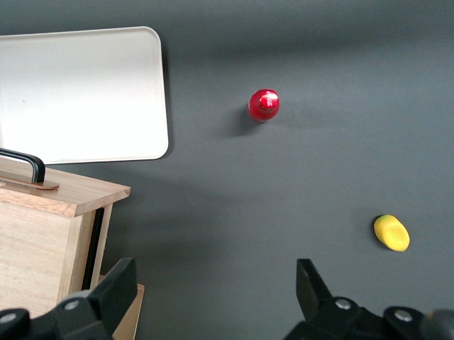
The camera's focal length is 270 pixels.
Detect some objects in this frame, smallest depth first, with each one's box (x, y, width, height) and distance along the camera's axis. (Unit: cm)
1. wooden box: [0, 158, 130, 160], 35.2 cm
2. red bottle: [248, 89, 31, 34], 40.8 cm
3. yellow lemon: [374, 215, 36, 36], 56.4 cm
4. white tray: [0, 27, 168, 137], 57.3 cm

